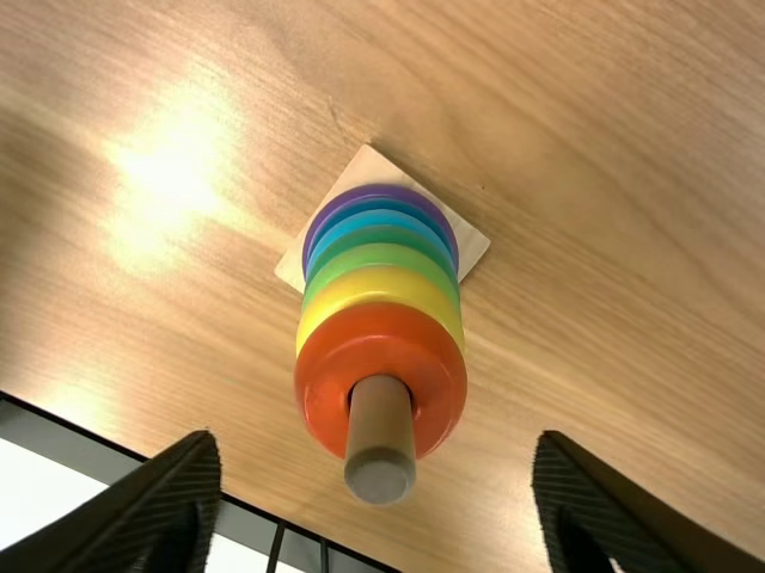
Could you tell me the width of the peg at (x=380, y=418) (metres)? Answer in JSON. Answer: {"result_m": 0.014}
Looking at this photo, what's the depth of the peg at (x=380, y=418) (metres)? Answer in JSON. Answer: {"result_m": 0.099}
